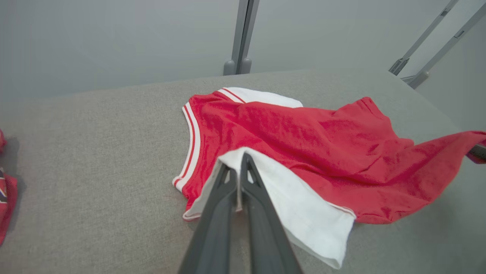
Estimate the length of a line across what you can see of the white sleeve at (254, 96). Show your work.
Physical size: about 14.3 cm
Edge pixels: (221, 93), (299, 101)
Size in the image = sqrt((299 - 221)^2 + (101 - 93)^2) = 78 px
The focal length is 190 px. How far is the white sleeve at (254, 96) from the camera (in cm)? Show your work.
Distance from the camera = focal length * physical size / size in the image = 190 * 14.3 / 78 = 34.8 cm
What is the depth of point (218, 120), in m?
0.29
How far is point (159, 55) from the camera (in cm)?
55.1
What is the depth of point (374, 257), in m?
0.23
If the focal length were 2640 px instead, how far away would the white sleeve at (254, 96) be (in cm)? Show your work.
Distance from the camera = focal length * physical size / size in the image = 2640 * 14.3 / 78 = 484.0 cm
